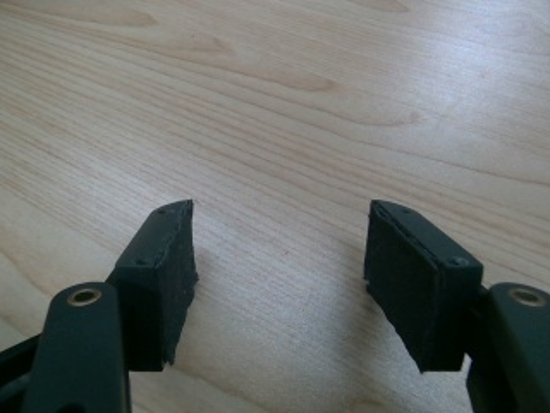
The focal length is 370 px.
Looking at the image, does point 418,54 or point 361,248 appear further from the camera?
point 418,54

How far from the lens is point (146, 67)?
14.7 centimetres

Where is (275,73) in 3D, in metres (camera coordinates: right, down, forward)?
(0.000, -0.053, 0.148)

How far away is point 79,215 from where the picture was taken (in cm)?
11.6

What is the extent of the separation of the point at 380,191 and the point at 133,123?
91 millimetres

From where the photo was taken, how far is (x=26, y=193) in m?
0.119

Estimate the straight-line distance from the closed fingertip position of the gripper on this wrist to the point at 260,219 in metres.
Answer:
0.009

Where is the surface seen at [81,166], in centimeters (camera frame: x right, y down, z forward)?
(-6.7, -1.4, 12.5)

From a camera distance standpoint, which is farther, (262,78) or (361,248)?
(262,78)

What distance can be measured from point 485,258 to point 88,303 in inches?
4.30

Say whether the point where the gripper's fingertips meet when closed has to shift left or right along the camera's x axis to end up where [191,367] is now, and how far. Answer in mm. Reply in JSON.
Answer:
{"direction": "left", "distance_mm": 23}

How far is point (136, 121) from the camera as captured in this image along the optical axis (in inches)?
5.30

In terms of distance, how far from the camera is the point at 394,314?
8.2 cm

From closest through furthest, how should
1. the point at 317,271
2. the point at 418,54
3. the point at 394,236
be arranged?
the point at 394,236 → the point at 317,271 → the point at 418,54

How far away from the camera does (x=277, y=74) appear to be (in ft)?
0.485

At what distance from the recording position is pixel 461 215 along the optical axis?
0.122 m

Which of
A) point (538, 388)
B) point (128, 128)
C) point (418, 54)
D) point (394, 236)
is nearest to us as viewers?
point (538, 388)

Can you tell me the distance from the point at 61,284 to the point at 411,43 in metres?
0.159

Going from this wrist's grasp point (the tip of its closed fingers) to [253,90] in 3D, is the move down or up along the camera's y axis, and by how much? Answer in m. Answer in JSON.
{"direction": "up", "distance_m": 0.051}

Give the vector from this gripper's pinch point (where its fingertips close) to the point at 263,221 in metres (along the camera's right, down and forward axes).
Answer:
(-0.005, -0.002, 0.006)

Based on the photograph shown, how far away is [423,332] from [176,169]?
0.089 meters

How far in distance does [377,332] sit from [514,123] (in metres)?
0.095

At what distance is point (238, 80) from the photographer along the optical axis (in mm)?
146

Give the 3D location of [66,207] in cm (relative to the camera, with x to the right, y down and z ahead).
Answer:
(-6.8, 0.0, 11.8)

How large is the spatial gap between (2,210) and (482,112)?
171 millimetres

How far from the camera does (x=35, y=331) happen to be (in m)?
0.100

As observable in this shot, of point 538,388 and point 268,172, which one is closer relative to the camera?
point 538,388
